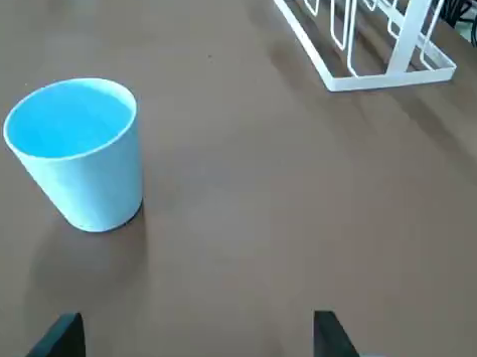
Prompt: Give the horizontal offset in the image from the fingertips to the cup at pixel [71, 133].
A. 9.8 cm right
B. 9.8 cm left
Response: B. 9.8 cm left

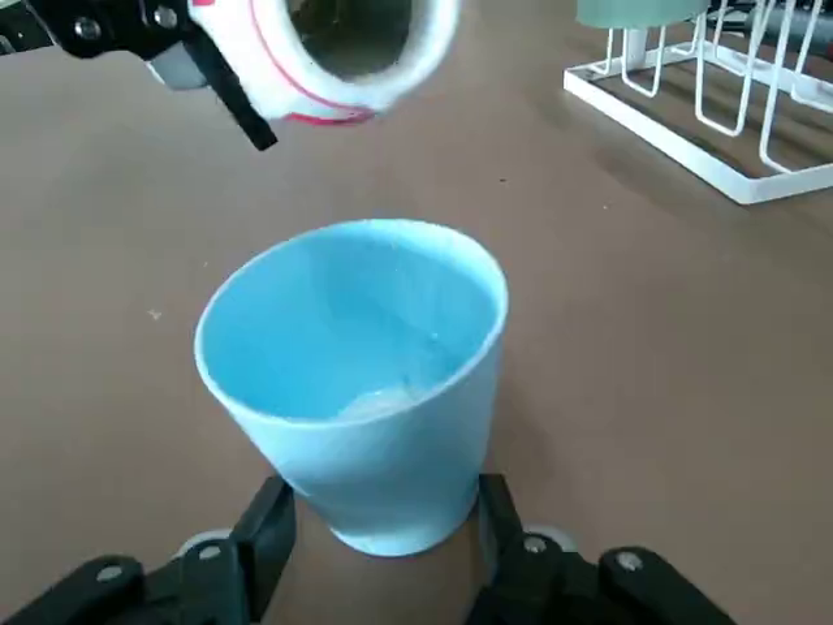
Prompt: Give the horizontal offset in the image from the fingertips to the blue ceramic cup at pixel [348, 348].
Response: 1.5 cm left

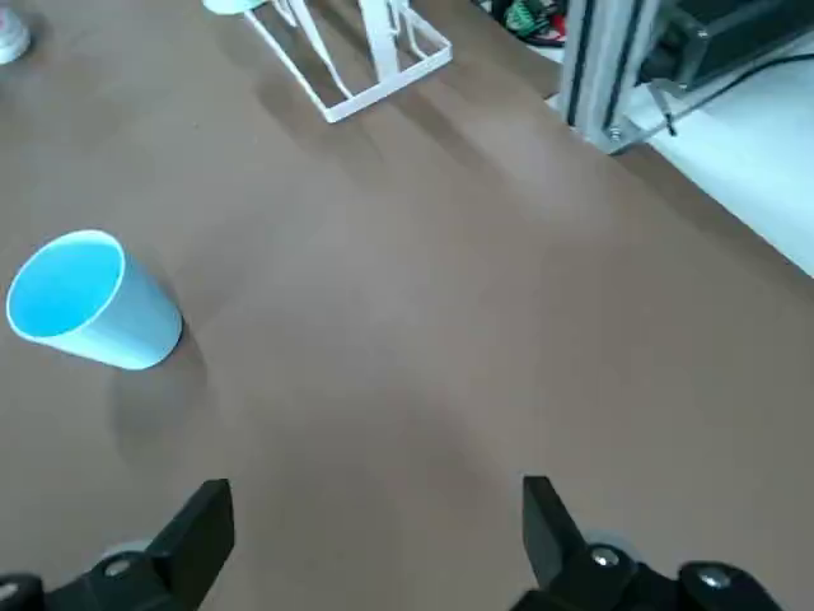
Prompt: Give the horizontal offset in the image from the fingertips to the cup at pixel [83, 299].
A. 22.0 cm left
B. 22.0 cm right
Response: A. 22.0 cm left

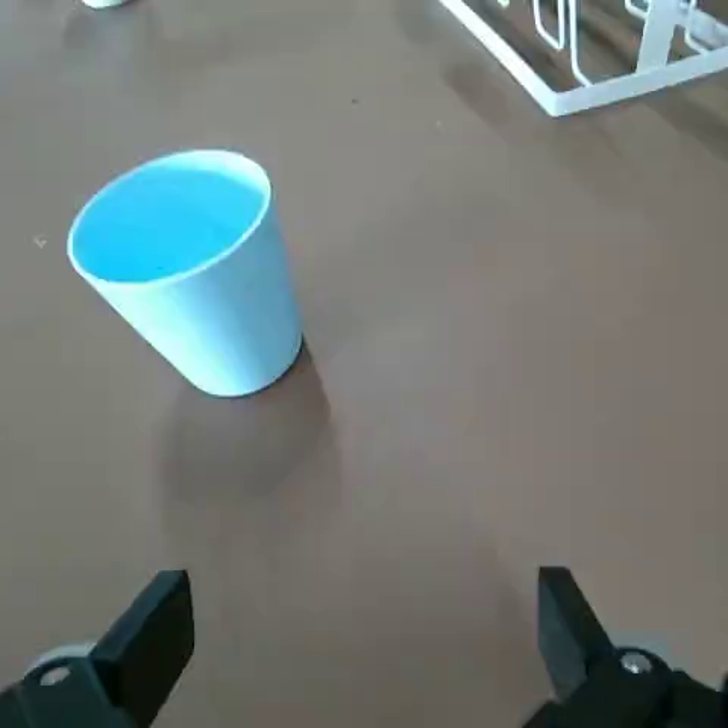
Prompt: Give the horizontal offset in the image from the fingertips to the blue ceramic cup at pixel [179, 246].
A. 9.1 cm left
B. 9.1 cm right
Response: A. 9.1 cm left

